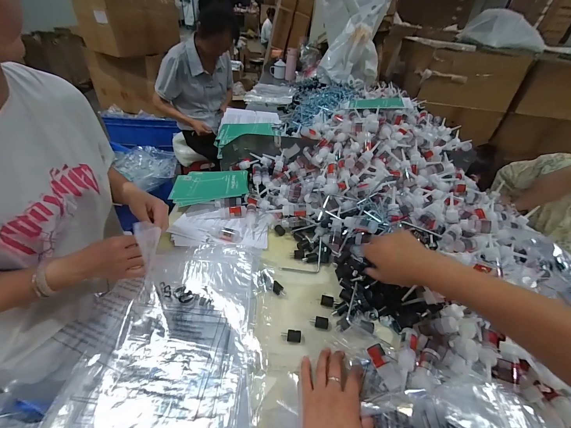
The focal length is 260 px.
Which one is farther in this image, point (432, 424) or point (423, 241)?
point (423, 241)

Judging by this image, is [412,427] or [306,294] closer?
[412,427]

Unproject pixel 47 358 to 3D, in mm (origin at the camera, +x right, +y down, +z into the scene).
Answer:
(-462, 281, 505)

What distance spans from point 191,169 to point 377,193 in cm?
120.2

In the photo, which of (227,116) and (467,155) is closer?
(467,155)

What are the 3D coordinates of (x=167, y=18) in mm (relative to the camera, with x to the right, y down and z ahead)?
(-858, -1422, 1889)

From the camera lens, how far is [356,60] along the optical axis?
4.564 feet

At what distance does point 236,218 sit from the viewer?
68.5cm

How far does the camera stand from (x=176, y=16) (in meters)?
1.938

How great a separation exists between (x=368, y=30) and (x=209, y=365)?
4.981 feet

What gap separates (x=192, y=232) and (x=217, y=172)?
255mm

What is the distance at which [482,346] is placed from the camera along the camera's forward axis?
1.400 ft

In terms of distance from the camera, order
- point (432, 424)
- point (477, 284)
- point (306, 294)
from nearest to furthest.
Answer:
point (477, 284)
point (432, 424)
point (306, 294)

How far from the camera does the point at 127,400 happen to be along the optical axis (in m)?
0.375

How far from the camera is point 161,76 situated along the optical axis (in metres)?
1.267

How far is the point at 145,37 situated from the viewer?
1.822m

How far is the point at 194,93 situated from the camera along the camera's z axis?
53.46 inches

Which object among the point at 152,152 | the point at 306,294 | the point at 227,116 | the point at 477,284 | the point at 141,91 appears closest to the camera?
the point at 477,284

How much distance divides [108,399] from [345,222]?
0.509 m

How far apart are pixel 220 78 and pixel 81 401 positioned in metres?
1.470

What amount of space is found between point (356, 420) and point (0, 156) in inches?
25.68

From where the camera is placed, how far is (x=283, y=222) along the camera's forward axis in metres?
0.656

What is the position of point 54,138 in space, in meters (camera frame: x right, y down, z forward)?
(-0.431, -0.141, 0.486)
